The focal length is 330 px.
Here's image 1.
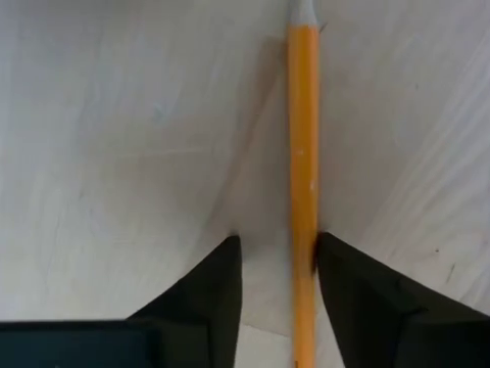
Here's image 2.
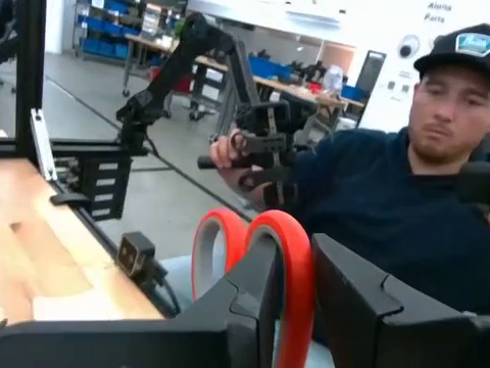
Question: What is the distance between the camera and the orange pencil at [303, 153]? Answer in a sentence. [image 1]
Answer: The camera's distance to the orange pencil at [303, 153] comes out to 7.7 centimetres.

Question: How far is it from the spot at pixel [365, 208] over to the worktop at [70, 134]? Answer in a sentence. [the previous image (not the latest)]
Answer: The distance of the spot at pixel [365, 208] from the worktop at [70, 134] is about 7.3 centimetres.

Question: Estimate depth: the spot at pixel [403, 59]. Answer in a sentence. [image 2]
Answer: The spot at pixel [403, 59] has a depth from the camera of 235.0 centimetres.

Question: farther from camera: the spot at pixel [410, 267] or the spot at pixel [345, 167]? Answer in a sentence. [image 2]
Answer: Checking the spot at pixel [410, 267] against the spot at pixel [345, 167], the farther from the camera turns out to be the spot at pixel [345, 167].

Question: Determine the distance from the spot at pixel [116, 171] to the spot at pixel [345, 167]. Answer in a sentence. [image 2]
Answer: The spot at pixel [116, 171] and the spot at pixel [345, 167] are 56.1 centimetres apart.

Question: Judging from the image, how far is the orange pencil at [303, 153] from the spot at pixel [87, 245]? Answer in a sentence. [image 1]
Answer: The distance from the orange pencil at [303, 153] to the spot at pixel [87, 245] is 6.1 centimetres.

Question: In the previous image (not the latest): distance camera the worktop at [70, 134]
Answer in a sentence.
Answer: Judging by eye, the worktop at [70, 134] is 7.6 centimetres from the camera.

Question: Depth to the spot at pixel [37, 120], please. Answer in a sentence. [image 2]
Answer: The distance between the lens and the spot at pixel [37, 120] is 67.3 centimetres.

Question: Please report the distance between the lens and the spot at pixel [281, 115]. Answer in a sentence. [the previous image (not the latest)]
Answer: The spot at pixel [281, 115] has a depth from the camera of 7.4 centimetres.

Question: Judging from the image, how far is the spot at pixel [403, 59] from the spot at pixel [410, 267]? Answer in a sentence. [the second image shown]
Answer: As the crow flies, the spot at pixel [403, 59] to the spot at pixel [410, 267] is 225.0 centimetres.

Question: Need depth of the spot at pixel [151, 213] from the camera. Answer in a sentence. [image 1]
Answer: The spot at pixel [151, 213] is at a depth of 8.2 centimetres.

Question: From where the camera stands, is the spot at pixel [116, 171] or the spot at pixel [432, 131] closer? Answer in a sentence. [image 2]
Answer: Depth-wise, of the spot at pixel [116, 171] and the spot at pixel [432, 131], the nearer is the spot at pixel [432, 131].

